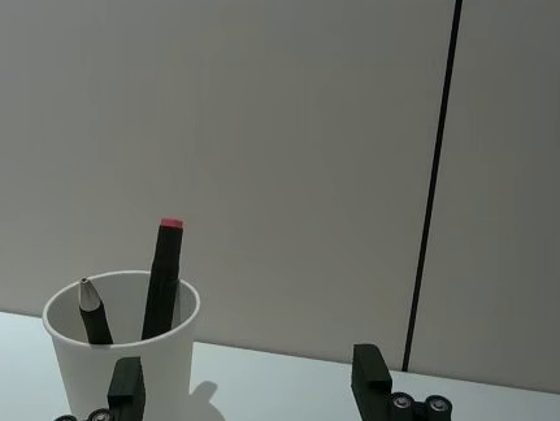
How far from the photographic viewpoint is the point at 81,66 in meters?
0.376

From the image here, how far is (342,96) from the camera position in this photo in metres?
0.354

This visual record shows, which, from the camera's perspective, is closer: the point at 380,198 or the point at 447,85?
the point at 447,85

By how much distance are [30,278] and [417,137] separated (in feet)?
1.172

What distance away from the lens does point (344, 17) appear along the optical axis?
1.101 feet

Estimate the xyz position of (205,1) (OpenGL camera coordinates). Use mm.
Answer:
(-51, 142, -346)

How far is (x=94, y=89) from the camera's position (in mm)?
381

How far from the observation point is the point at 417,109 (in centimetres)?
34.9

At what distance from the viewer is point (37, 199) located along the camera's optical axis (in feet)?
1.395

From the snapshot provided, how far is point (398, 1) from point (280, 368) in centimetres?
28.3

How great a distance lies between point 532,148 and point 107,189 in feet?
1.025

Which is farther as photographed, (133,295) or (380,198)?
(380,198)

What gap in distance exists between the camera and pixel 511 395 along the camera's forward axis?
15.69 inches

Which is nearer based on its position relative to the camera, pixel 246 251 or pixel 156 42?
pixel 156 42

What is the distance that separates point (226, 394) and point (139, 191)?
17.2cm

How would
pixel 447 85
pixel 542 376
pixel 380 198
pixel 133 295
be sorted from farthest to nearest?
1. pixel 542 376
2. pixel 380 198
3. pixel 447 85
4. pixel 133 295

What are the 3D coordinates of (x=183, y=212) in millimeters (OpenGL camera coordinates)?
(-77, -2, -406)

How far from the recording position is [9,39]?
0.378 meters

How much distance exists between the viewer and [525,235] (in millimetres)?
367

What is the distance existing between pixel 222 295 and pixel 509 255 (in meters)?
0.220

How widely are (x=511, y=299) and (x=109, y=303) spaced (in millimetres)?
284

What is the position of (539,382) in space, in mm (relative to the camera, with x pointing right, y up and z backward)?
(197, -132, -405)

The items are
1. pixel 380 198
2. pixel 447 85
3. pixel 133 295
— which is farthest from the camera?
pixel 380 198
